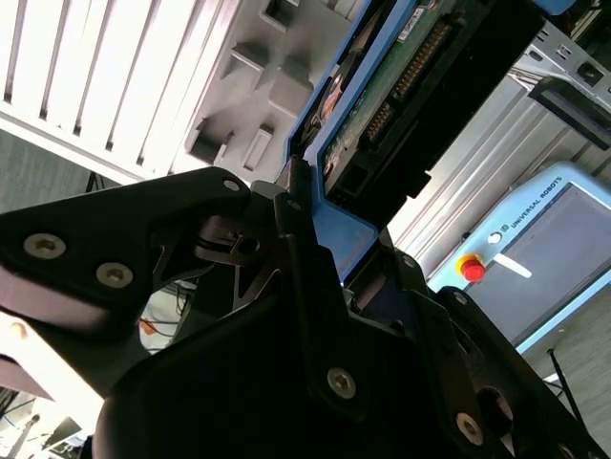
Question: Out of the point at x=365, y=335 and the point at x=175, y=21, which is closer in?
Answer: The point at x=365, y=335

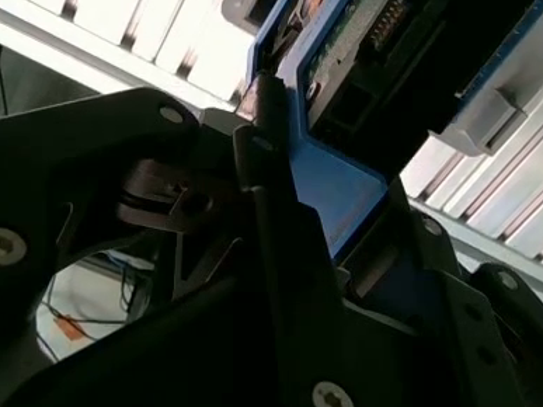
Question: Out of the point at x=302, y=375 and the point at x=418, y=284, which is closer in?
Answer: The point at x=302, y=375

